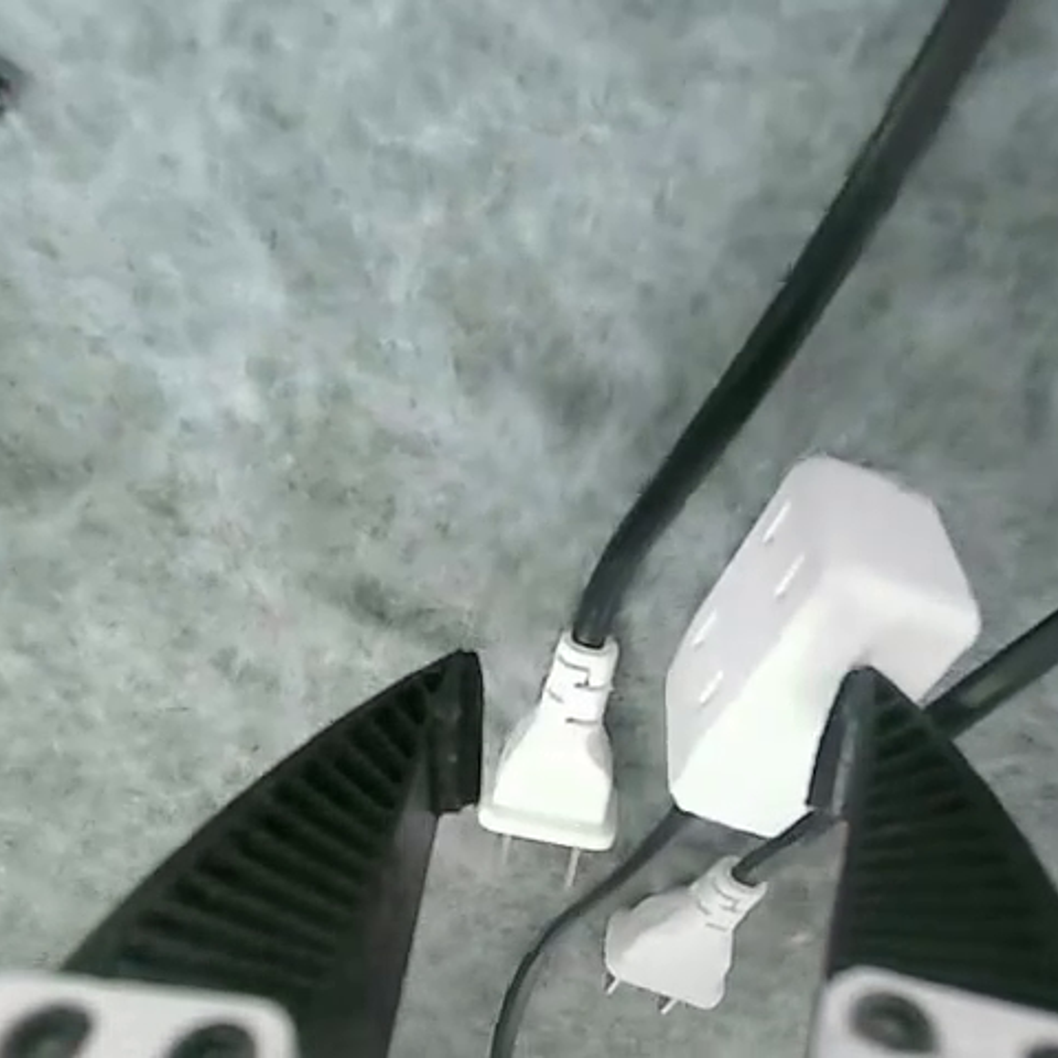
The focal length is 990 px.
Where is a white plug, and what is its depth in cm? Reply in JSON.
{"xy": [845, 578], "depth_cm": 11.8}
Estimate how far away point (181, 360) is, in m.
0.135
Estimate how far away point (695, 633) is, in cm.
14.9
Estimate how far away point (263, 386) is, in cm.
13.6
